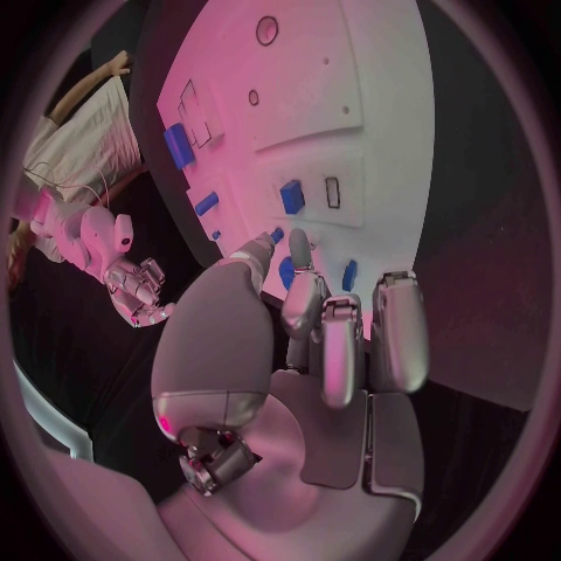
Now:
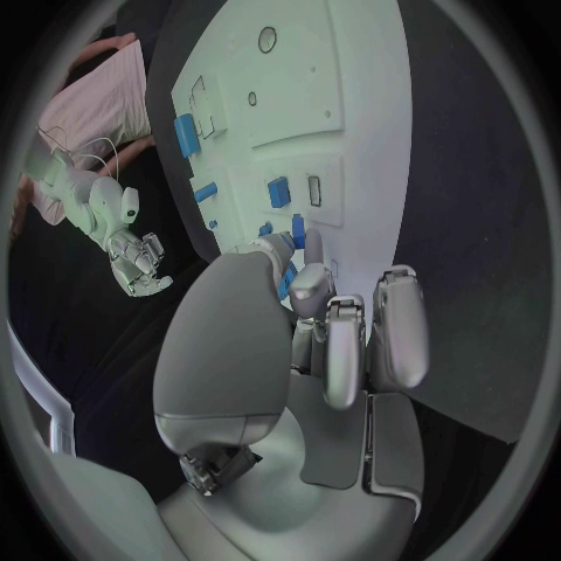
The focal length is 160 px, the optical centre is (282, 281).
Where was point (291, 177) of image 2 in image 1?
[305, 179]
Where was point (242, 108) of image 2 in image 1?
[242, 108]
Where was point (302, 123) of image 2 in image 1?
[315, 120]
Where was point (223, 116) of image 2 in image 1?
[220, 120]
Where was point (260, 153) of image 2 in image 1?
[266, 156]
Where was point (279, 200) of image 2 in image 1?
[295, 206]
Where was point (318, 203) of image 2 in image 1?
[337, 205]
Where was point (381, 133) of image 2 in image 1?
[403, 130]
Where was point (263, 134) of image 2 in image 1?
[270, 136]
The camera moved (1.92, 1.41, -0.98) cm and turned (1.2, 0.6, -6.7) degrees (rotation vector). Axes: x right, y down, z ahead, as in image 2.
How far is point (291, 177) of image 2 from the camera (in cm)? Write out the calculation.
In image 1: (305, 179)
Lens distortion: too large to triangulate
Estimated depth ≈ 14.8 cm
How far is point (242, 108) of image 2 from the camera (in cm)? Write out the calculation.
In image 1: (242, 108)
Lens distortion: too large to triangulate
Estimated depth ≈ 13.3 cm
